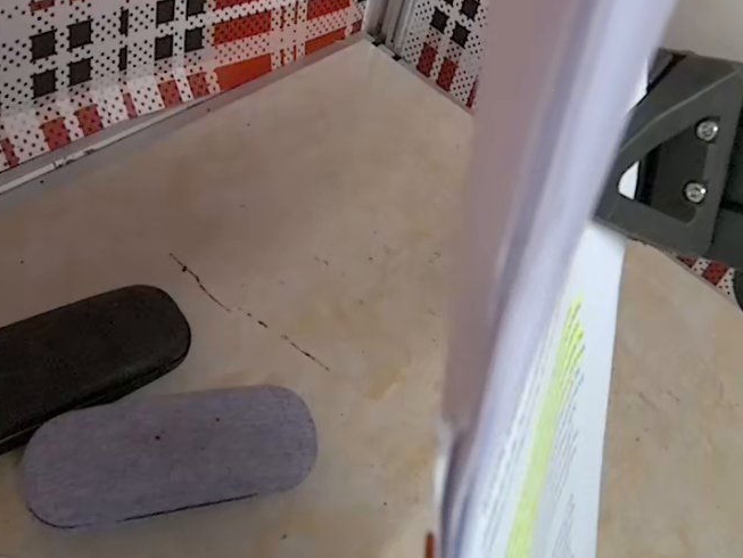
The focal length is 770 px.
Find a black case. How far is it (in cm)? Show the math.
Pixel: (95, 349)
Endpoints: (20, 322), (57, 413)
Apparent size = sqrt((57 - 20)^2 + (413 - 322)^2) = 98 px
True size ≈ 5.7 cm
Depth = focal length * true size / apparent size = 770 * 5.7 / 98 = 44.8 cm
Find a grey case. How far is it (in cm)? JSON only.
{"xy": [163, 453], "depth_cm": 42.7}
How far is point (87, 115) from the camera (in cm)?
65.3
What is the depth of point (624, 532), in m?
0.528
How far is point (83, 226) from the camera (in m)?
0.564
